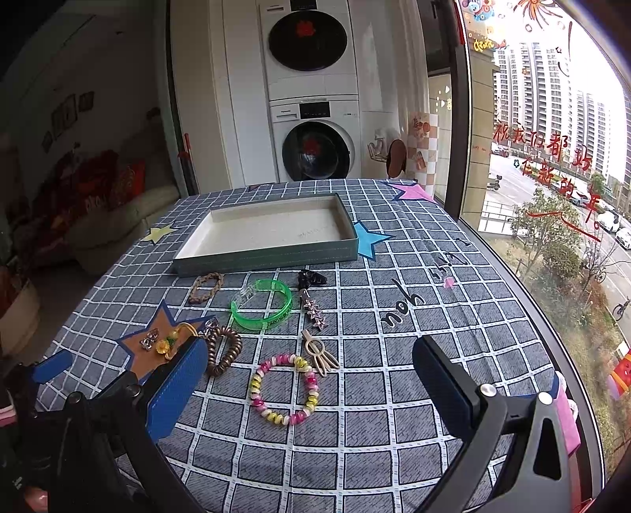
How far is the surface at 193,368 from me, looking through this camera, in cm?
Maybe 9.0 cm.
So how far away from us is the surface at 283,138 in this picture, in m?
Roughly 1.463 m.
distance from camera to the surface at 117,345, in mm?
Roughly 246 mm from the viewpoint.
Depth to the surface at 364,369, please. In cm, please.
The depth is 21.3 cm.
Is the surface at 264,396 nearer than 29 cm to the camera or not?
Yes.
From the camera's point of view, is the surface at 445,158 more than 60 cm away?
Yes.
